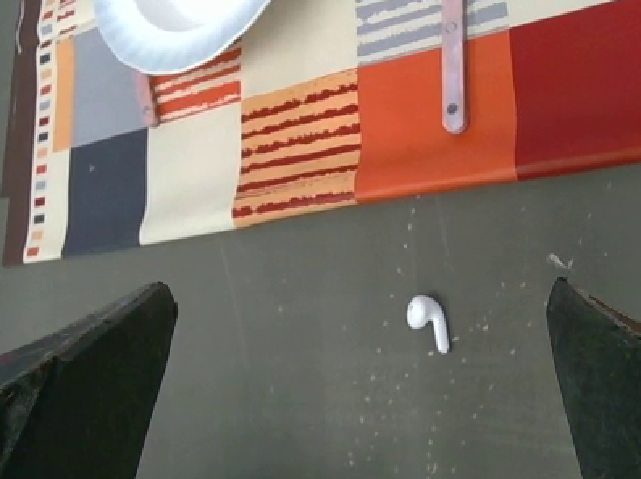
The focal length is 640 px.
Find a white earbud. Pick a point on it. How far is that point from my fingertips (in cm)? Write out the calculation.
Where the fingertips would meet: pixel (360, 296), depth ~ 14.9 cm
White earbud: pixel (425, 310), depth ~ 32.4 cm
Ahead = object depth - fingertip depth = 32.4 - 14.9 = 17.5 cm
Right of the fingertips ~ 2.9 cm
Down from the fingertips ~ 3.1 cm
Total distance = sqrt(ahead**2 + right**2 + down**2) = sqrt(17.5**2 + 2.9**2 + 3.1**2) = 18.0 cm
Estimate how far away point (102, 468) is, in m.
0.109
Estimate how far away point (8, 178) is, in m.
0.550
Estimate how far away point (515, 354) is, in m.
0.307
